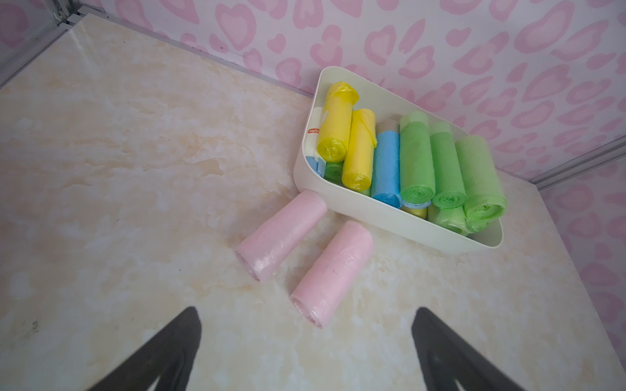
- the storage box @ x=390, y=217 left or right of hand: right
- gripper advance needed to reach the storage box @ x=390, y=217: 0.210 m
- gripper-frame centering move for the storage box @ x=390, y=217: 0.123 m to the right, 0.084 m down
